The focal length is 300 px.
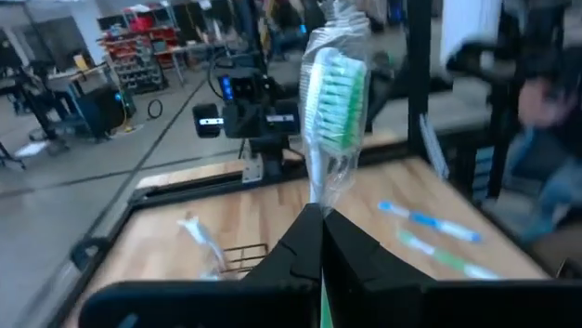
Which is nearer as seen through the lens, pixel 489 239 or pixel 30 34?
pixel 489 239

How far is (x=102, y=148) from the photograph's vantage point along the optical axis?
3594 millimetres

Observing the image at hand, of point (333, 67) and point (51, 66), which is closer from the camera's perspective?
point (333, 67)

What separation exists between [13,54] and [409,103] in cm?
420.2

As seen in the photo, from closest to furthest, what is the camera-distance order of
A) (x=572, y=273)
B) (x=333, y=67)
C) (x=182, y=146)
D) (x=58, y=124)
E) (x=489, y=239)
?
(x=333, y=67)
(x=572, y=273)
(x=489, y=239)
(x=182, y=146)
(x=58, y=124)

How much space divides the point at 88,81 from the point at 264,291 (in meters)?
5.058

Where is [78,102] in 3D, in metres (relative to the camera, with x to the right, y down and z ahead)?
(-2.567, -0.740, 3.611)

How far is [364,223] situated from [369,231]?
26mm

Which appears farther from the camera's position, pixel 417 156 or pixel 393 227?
pixel 417 156

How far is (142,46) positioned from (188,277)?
4775mm

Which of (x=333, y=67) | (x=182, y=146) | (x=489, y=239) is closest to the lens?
(x=333, y=67)

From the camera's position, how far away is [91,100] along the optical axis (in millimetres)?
3682

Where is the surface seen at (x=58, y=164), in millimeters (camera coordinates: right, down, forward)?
(-2614, 0, 3365)

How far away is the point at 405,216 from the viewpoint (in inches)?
22.18

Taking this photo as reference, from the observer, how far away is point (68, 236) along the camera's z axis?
2099 millimetres

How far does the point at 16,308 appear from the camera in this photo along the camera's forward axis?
5.216ft

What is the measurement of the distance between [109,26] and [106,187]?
9.077 feet

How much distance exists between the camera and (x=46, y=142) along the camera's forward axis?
3635 millimetres

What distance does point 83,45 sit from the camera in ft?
13.645

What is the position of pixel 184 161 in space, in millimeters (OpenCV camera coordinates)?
(-1026, -26, 2895)

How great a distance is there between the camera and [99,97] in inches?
148.30

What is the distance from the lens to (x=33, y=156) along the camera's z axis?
3488 millimetres

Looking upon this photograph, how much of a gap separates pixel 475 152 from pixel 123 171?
9.863 ft
